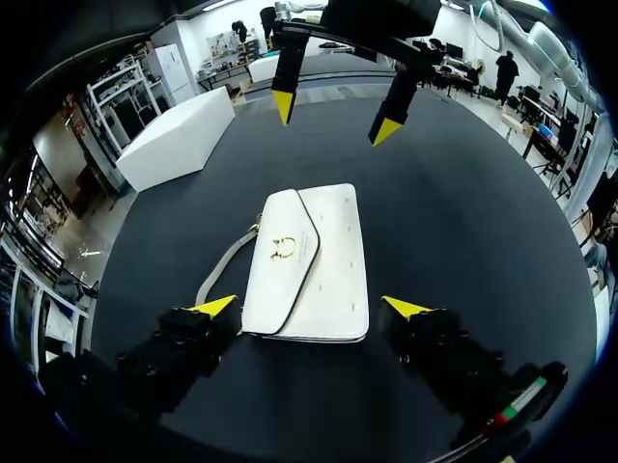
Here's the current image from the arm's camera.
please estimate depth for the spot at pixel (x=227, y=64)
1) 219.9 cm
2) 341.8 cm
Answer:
2
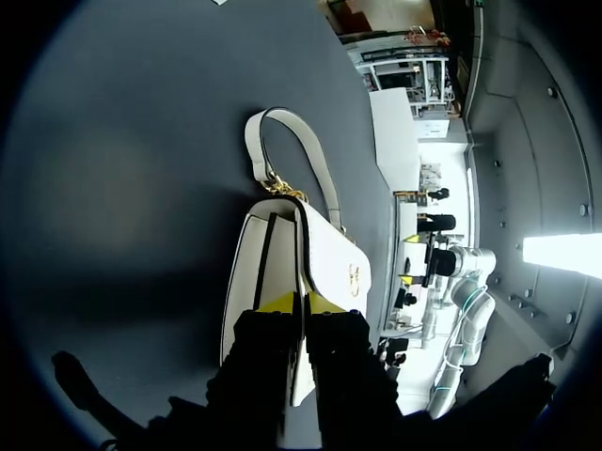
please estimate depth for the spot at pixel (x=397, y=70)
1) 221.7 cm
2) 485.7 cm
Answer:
1
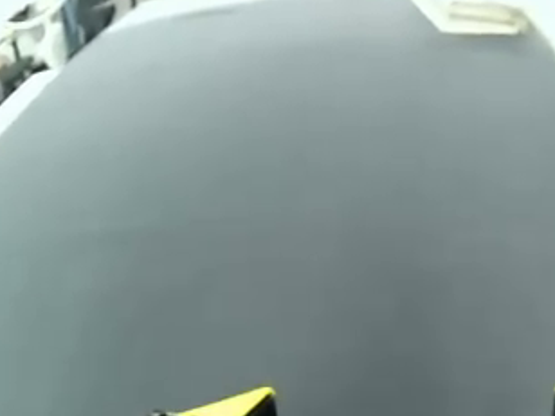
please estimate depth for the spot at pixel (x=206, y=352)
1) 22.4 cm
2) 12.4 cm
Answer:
1
